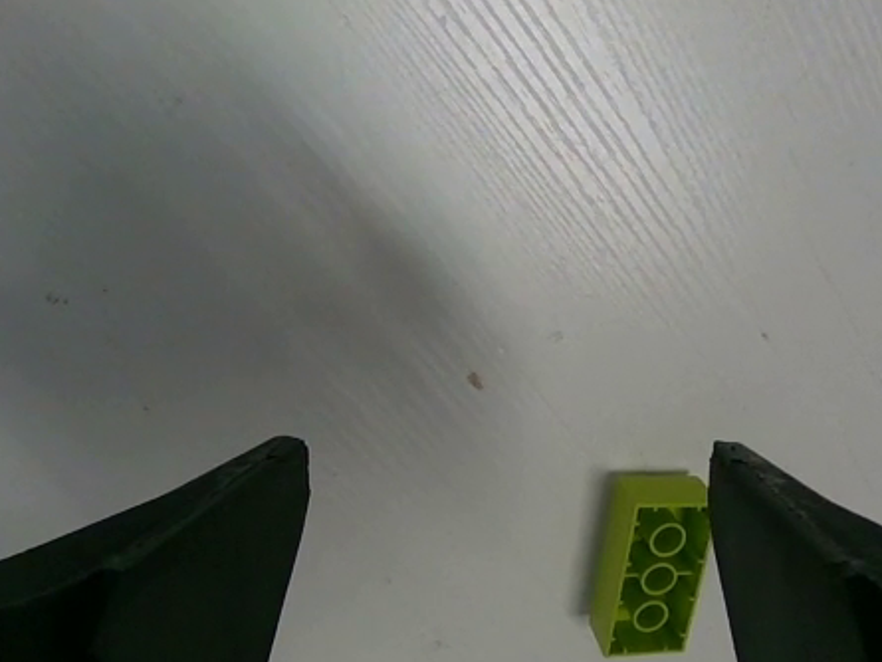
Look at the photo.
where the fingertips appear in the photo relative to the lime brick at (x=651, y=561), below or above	above
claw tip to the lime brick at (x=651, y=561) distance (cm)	13.9
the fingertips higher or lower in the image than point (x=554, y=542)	higher
